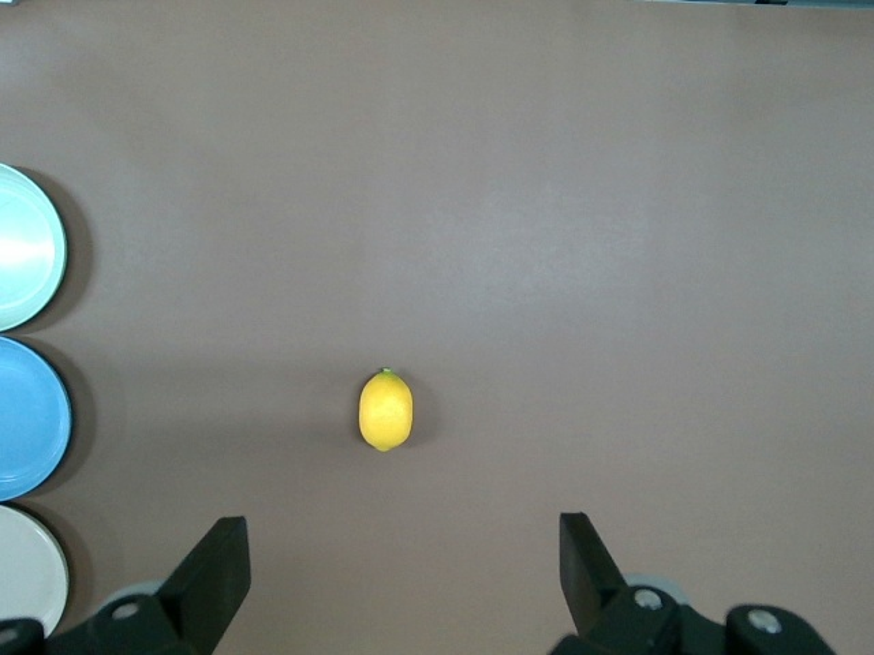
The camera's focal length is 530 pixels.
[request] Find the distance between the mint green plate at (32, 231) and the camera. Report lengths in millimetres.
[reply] 614 millimetres
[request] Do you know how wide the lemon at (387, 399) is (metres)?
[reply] 0.058 metres
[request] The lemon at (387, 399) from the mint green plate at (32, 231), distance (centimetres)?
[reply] 46.3 centimetres
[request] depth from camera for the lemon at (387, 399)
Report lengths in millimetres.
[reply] 582 millimetres
